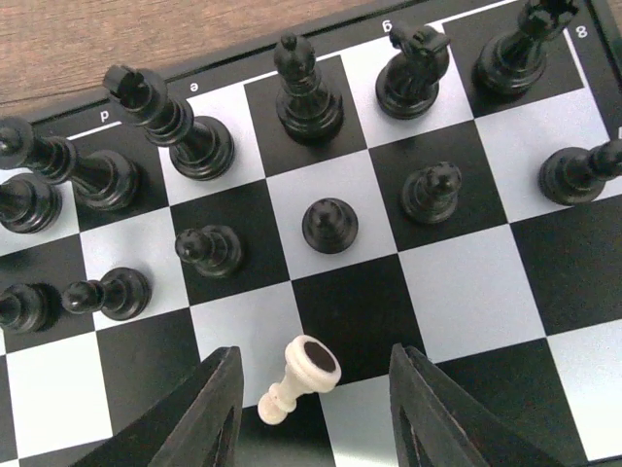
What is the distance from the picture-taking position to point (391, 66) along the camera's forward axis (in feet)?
0.33

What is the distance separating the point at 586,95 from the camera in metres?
0.11

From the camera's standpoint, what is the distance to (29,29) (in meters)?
0.15

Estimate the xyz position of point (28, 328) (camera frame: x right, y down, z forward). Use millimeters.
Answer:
(-86, 29, 115)

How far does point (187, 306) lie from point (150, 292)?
0.01 m

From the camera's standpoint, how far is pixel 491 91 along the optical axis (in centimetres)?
10.9

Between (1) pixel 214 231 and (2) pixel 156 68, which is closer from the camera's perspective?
(1) pixel 214 231

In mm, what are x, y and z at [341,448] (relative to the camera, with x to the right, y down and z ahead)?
(9, 59, 103)

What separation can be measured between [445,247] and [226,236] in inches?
2.43

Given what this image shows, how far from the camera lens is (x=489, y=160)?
0.11 meters

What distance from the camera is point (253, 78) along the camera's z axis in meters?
0.12

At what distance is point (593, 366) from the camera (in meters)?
0.10

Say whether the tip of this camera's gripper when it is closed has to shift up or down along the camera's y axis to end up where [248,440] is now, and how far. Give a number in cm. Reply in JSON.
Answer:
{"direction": "down", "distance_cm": 2.4}

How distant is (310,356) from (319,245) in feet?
0.10

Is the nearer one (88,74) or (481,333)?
(481,333)

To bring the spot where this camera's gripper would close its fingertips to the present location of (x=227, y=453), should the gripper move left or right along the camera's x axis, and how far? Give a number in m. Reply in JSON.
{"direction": "left", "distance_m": 0.021}

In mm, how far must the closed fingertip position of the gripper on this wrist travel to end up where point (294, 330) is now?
16

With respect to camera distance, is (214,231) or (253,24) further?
(253,24)

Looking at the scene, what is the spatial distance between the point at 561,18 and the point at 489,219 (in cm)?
4.9

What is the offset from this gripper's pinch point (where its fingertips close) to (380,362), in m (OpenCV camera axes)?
(0.018, 0.001, 0.009)

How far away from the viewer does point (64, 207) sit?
0.402ft

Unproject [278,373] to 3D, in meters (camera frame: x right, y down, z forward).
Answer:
(-0.009, 0.040, 0.108)

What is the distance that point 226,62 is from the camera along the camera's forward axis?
0.12 metres

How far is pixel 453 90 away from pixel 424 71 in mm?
25

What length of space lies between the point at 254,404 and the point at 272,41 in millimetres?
110
